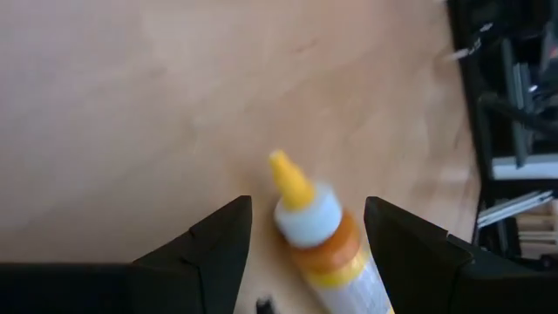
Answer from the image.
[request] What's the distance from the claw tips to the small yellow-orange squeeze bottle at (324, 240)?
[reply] approx. 0.022 meters
